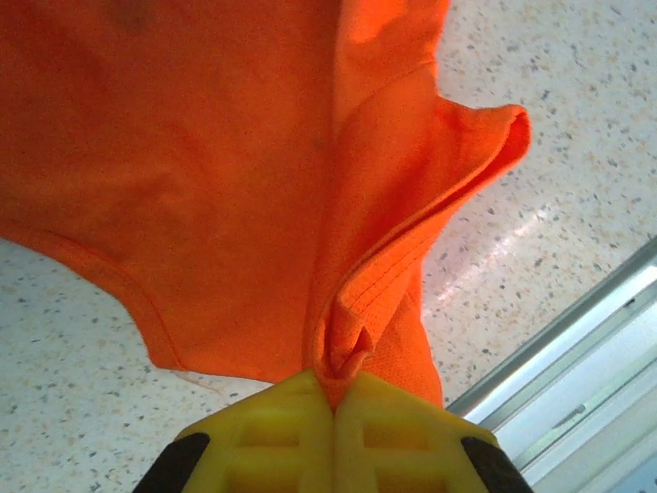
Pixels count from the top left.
[INFO] the point at (322, 70) camera distance: 19.1 cm.
[INFO] line length the point at (540, 433) to the point at (610, 141): 16.1 cm.
[INFO] estimated depth of the point at (257, 402): 7.4 cm.
[INFO] more distant of the point at (266, 460) / the point at (547, 336): The point at (547, 336).
[INFO] the point at (145, 451) camera distance: 20.4 cm.
[INFO] depth to the point at (540, 433): 21.8 cm.
